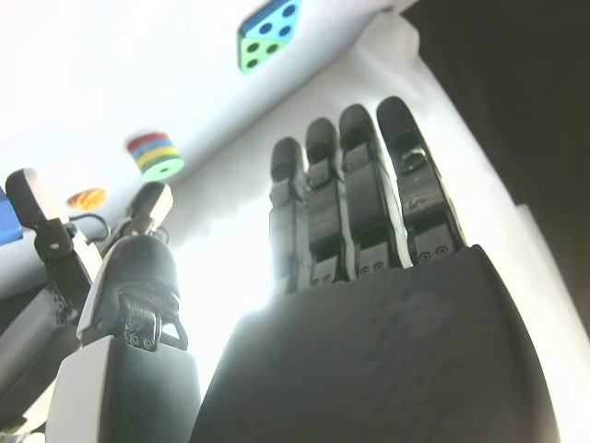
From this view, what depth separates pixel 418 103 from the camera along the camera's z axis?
460 millimetres
